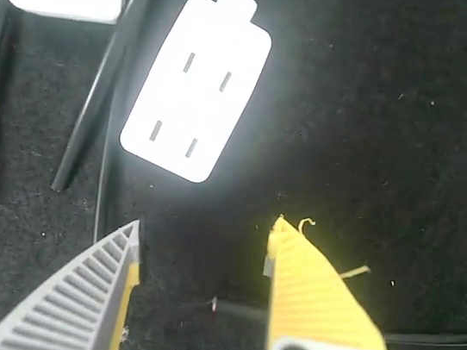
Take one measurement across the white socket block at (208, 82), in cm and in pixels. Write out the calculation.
Physical size ≈ 2.9 cm
Edge pixels: (157, 57), (247, 102)
Size in the image = sqrt((247 - 157)^2 + (102 - 57)^2) = 101 px
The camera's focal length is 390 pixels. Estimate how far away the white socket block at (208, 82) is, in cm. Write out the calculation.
Distance from the camera = focal length * physical size / size in the image = 390 * 2.9 / 101 = 11.2 cm
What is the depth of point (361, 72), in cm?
13.6
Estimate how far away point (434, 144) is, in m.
0.143
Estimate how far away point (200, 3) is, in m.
0.107
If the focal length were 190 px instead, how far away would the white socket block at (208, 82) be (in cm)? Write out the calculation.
Distance from the camera = focal length * physical size / size in the image = 190 * 2.9 / 101 = 5.5 cm
